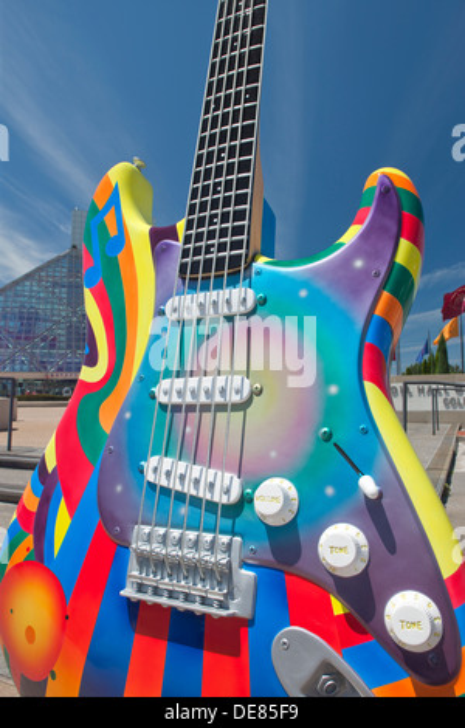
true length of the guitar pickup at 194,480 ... 0.8 ft
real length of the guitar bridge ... 1.0 ft
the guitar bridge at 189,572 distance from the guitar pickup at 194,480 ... 0.7 ft
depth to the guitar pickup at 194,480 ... 4.1 ft
